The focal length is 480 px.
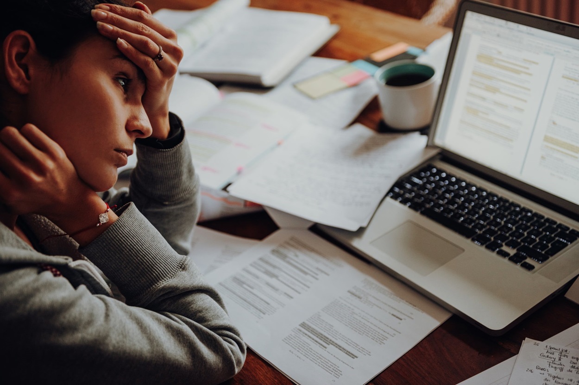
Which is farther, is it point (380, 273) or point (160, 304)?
point (380, 273)

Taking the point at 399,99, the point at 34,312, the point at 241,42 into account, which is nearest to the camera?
the point at 34,312

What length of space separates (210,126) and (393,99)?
15.9 inches

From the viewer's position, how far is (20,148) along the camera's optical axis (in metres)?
0.50

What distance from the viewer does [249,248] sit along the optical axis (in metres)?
0.83

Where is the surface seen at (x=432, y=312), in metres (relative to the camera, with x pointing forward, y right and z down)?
(0.69, 0.20, 0.17)

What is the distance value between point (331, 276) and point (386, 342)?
0.48ft

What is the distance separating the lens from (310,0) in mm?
1680

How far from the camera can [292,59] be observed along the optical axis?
1.30 metres

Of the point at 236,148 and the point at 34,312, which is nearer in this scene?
the point at 34,312

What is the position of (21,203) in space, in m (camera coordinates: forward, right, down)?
(0.52, -0.29, 0.01)

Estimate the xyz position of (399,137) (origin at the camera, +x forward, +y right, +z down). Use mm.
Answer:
(1016, 231, -115)

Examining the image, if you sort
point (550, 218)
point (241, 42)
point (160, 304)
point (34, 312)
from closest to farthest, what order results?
1. point (34, 312)
2. point (160, 304)
3. point (550, 218)
4. point (241, 42)

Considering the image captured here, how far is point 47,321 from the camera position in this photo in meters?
0.46

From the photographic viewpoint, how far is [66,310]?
47cm

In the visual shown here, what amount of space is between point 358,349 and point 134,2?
1.98 ft

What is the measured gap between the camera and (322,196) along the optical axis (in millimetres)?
890

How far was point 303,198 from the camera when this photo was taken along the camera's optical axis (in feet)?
2.91

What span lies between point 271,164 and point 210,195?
15cm

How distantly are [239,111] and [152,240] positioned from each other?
56 cm

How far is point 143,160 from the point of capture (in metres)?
0.80

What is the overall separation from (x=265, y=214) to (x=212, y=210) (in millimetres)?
99

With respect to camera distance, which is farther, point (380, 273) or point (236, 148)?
point (236, 148)
